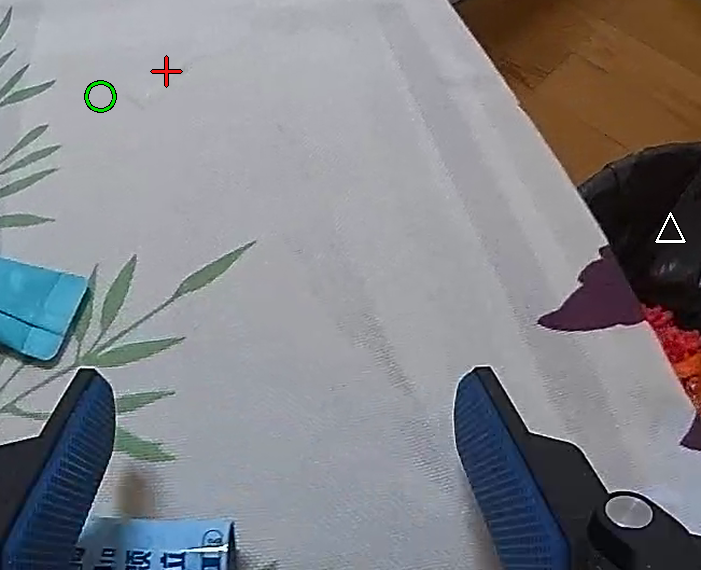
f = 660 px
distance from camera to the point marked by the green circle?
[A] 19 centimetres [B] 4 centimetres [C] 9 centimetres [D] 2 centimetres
[A]

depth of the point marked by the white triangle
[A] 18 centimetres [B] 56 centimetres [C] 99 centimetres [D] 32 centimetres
[D]

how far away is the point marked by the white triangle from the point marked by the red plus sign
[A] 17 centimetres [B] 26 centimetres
[B]

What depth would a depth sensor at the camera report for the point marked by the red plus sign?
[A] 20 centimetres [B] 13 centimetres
[A]

